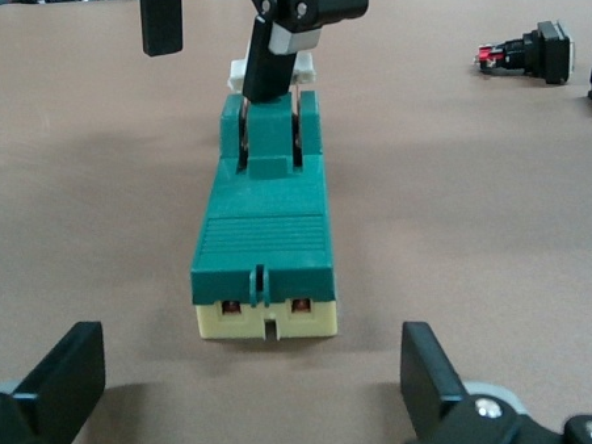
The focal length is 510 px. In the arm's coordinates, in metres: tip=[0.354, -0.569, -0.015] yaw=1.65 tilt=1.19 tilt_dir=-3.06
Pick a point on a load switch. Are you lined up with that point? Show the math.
Load switch: at (261, 231)
Going straight down, the gripper lands at: (253, 351)
Offset right in the picture ≈ 0.004 m
Offset up in the picture ≈ 0.017 m
Picture right, in the arm's axes = (cos(yaw), sin(yaw)) = (cos(1.65), sin(1.65)) = (-0.079, 0.997)
Picture up, in the arm's axes = (-sin(yaw), cos(yaw)) = (-0.997, -0.079)
Move = offset right · picture right + offset up · picture up = 0.004 · (-0.079, 0.997) + 0.017 · (-0.997, -0.079) = (-0.017, 0.003) m
New position = tip + move = (0.354, -0.569) + (-0.017, 0.003) = (0.337, -0.566) m
Distance to move = √((-0.017)² + 0.003²) = 0.017 m
Lined up (within 0.02 m)? 0.017 < 0.02, so yes
